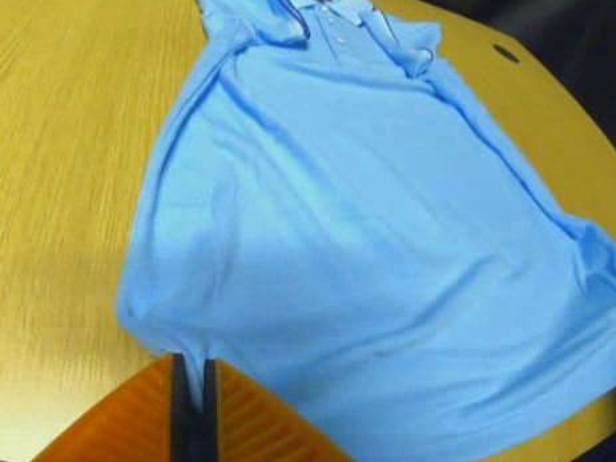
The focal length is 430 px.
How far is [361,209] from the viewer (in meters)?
0.236

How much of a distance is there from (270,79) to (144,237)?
0.180 meters

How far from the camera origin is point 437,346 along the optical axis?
7.85 inches

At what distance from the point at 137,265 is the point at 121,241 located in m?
0.017

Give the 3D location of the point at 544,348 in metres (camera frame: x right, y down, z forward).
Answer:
(0.145, 0.079, 0.217)

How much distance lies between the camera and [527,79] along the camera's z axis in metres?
0.555

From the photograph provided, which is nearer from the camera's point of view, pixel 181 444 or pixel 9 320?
pixel 181 444

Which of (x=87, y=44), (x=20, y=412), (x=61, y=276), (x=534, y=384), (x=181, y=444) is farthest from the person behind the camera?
(x=87, y=44)

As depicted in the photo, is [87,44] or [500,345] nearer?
[500,345]

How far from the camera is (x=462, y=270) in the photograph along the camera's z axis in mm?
235

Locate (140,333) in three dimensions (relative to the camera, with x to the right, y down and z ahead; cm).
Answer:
(-6.4, 4.7, 15.4)

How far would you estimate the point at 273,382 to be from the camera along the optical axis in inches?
6.41

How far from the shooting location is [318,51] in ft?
1.128

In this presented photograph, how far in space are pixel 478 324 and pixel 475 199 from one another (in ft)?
0.361

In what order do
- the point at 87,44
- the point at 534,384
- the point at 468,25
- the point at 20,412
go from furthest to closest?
the point at 468,25 > the point at 87,44 > the point at 534,384 > the point at 20,412

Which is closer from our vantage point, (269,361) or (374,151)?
(269,361)

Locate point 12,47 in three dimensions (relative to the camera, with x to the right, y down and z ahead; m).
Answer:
(-0.208, -0.152, 0.226)

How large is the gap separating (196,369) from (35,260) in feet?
0.284

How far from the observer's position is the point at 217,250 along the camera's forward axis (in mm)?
191

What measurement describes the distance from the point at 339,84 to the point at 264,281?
21.3 cm

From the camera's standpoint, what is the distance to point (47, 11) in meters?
0.269

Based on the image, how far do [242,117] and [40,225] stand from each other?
5.66 inches

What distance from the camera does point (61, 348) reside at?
0.453 ft
